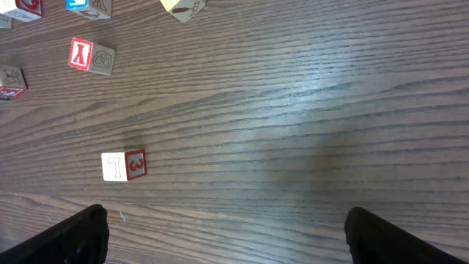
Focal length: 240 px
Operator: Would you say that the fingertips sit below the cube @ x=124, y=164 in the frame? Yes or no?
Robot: Yes
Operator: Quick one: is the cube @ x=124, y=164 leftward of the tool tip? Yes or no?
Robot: Yes
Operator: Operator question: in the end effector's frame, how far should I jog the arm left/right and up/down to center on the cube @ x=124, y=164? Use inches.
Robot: Left 4.2 in, down 2.2 in
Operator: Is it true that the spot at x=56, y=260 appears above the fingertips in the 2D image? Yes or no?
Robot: No
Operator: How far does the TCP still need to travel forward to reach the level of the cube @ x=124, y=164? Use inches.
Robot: 4.9 in
